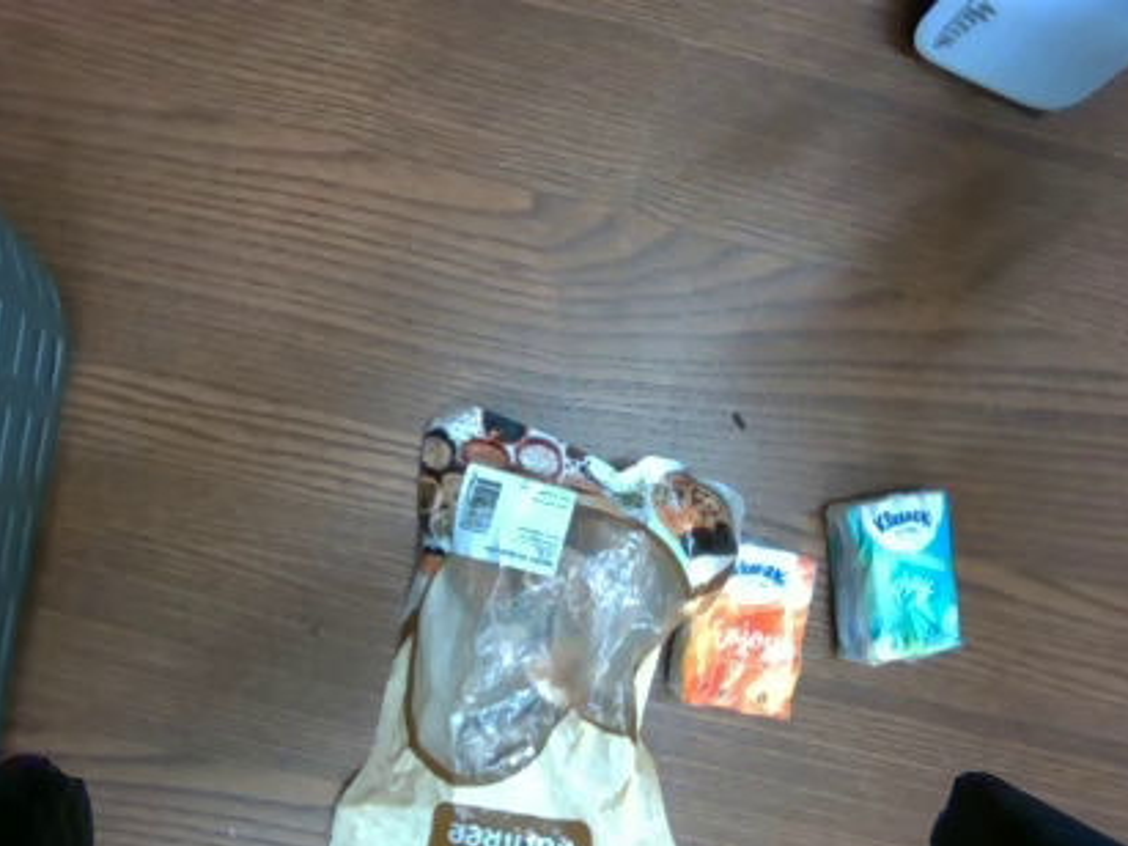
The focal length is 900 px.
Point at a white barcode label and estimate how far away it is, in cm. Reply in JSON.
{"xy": [514, 509], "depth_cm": 37.9}
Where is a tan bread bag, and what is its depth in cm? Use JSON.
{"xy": [503, 833], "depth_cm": 37.4}
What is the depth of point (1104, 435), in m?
0.436
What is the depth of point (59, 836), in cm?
9.4
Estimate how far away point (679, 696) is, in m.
0.414
